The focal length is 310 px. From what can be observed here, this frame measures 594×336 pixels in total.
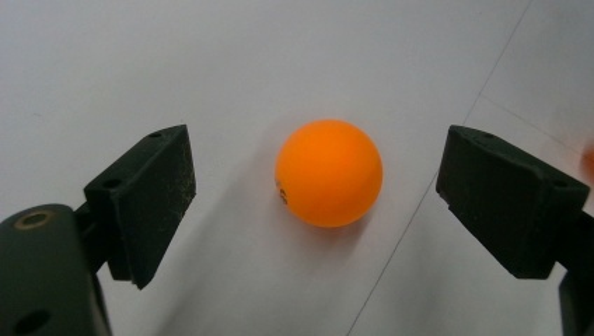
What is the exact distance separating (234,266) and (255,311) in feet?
0.059

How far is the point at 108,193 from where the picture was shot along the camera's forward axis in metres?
0.063

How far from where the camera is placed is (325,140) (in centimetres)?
10.0

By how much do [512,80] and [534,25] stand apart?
0.184ft

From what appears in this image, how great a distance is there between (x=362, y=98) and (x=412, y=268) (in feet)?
0.276

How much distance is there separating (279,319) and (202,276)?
3.3 centimetres

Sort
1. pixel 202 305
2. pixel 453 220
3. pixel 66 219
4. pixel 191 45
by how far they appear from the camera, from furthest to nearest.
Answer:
pixel 191 45 > pixel 453 220 > pixel 202 305 > pixel 66 219

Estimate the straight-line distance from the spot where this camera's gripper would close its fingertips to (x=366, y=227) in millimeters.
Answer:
44

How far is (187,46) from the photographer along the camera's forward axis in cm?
15.7

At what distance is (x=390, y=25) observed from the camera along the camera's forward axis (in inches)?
7.10

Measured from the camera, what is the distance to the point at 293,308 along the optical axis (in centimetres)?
11.2

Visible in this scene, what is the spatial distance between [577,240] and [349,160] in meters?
0.057

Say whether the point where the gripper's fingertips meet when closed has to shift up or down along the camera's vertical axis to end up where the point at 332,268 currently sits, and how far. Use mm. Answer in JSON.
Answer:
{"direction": "down", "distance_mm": 44}

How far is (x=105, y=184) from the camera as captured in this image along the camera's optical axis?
67 mm

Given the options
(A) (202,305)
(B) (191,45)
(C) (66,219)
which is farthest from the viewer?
(B) (191,45)

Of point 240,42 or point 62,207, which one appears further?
point 240,42

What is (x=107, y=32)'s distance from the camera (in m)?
0.155

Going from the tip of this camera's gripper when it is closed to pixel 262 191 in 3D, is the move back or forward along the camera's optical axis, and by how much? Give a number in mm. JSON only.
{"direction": "forward", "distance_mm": 22}

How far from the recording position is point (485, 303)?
121 mm

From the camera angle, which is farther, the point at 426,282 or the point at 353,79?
the point at 353,79

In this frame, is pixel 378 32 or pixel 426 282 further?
pixel 378 32

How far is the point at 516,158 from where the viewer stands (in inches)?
2.81

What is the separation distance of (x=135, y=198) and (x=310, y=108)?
0.099m

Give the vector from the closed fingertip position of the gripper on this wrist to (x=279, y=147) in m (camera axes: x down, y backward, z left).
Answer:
(-0.005, -0.031, 0.013)

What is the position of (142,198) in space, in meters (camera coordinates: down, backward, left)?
(0.007, -0.072, 0.037)

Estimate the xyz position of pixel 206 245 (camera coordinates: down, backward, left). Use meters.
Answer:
(0.030, -0.118, 0.035)

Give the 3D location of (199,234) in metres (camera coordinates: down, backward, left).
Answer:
(0.026, -0.119, 0.038)
